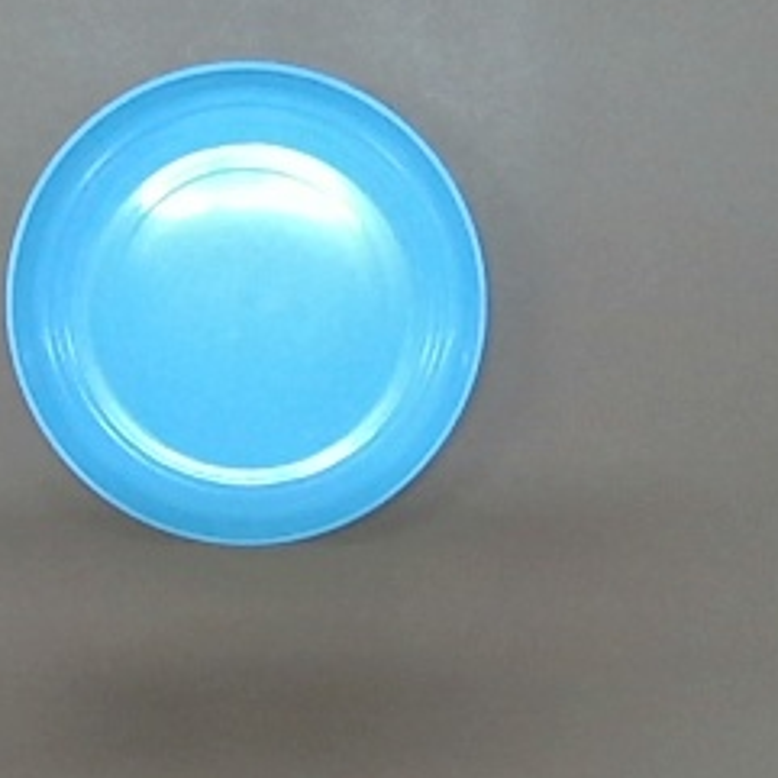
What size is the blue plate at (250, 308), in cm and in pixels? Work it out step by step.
Actual size ≈ 19.7 cm
Edge pixels: (246, 62), (246, 543)
Size in pixels = 543 - 62 = 481 px
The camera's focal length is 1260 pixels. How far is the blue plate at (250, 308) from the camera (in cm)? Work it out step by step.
Depth = focal length × actual size / size in pixels = 1260 × 19.7 / 481 = 51.6 cm
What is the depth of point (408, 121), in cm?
52.1
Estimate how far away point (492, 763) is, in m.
0.573
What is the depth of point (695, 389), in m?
0.539
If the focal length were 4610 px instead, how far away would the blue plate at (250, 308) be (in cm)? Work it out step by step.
Depth = focal length × actual size / size in pixels = 4610 × 19.7 / 481 = 188.8 cm
